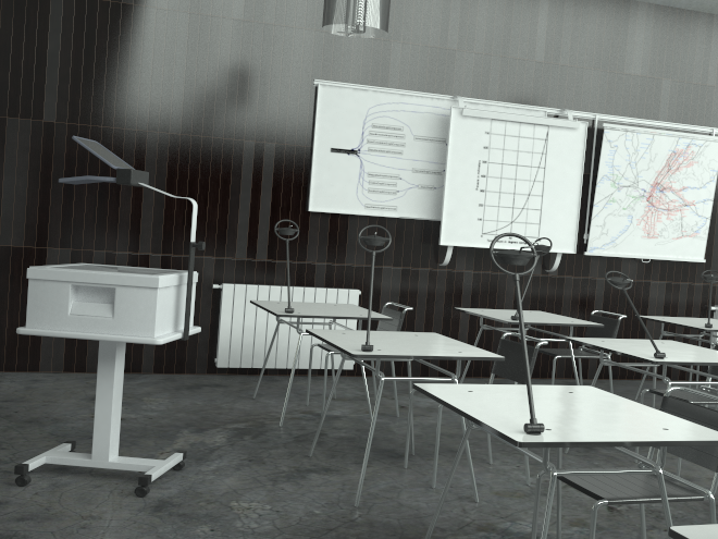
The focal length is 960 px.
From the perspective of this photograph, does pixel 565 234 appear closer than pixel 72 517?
No

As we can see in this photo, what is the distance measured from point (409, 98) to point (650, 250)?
249cm

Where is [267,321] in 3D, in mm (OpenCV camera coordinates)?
(-688, 394, 7340)

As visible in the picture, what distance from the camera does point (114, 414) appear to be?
14.1ft

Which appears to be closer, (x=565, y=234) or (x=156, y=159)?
(x=156, y=159)

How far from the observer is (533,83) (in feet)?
25.8

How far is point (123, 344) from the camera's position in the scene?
14.2ft

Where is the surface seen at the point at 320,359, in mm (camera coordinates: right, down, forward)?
(-292, 692, 7431)

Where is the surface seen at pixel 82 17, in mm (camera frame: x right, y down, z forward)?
(-1925, -1754, 6908)

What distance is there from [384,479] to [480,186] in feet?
11.5

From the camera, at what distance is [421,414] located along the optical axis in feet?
20.4

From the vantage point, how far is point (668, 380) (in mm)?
4571

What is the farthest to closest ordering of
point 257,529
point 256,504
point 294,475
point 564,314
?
point 564,314
point 294,475
point 256,504
point 257,529

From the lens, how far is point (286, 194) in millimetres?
7345

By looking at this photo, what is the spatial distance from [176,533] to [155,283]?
3.27 feet

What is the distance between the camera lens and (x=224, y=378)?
7.18m

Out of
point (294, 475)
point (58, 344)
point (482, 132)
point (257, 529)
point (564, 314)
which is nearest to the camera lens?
point (257, 529)

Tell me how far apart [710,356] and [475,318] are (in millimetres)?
3224

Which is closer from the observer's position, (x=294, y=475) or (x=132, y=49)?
(x=294, y=475)

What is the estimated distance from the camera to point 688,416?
3.18m

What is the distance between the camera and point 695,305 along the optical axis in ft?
27.6

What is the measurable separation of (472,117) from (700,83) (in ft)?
7.53

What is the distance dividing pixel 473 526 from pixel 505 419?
1281mm
